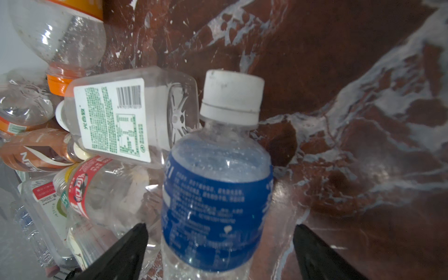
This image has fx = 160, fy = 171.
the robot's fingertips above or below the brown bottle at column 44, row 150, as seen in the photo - Below
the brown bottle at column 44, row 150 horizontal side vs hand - Left
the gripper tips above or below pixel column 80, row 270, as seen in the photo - Above
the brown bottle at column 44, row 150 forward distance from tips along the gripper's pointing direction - 11 centimeters
